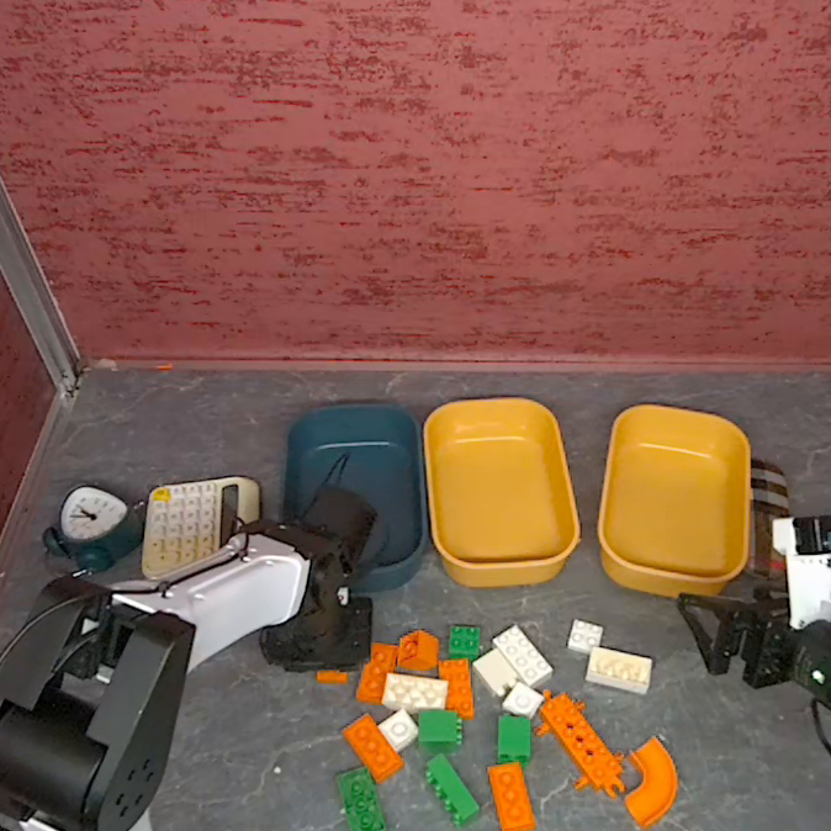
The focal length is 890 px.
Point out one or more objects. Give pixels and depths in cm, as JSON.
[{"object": "small teal alarm clock", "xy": [94, 530], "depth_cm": 101.9}, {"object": "orange 2x4 lego", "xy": [513, 810], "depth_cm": 85.2}, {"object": "green lego cube", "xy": [513, 736], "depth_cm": 87.9}, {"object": "white 2x4 lego brick", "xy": [513, 656], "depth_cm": 94.8}, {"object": "orange long lego beam", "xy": [565, 721], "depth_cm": 90.4}, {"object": "white lego block", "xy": [493, 665], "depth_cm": 94.4}]
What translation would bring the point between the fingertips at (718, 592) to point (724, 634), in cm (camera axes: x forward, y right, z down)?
-9.9, -2.4, 1.9
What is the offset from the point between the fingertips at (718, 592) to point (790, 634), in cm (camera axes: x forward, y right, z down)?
-10.1, 3.0, 1.9
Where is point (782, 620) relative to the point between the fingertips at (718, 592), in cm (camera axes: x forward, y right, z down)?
-10.7, 2.1, 0.6
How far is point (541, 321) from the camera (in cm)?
122.4
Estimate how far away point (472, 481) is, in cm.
110.7
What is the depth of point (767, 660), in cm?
73.7
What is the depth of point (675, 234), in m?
1.115
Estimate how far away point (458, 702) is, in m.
0.920
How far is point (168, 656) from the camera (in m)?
0.495
